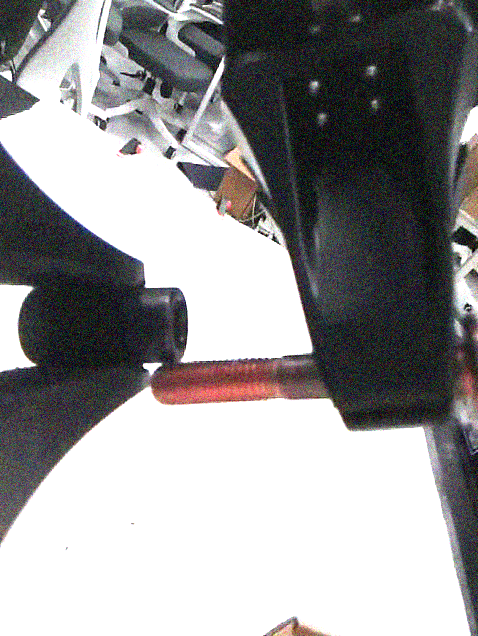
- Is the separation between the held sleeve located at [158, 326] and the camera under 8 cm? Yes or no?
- No
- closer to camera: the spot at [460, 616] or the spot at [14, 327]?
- That's the spot at [14, 327].
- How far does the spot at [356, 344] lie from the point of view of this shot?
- The spot at [356, 344] sits about 9.1 cm away.
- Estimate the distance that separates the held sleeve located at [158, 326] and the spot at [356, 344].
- It comes to 4.1 cm.
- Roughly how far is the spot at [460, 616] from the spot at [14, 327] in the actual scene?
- It's about 42.2 cm.
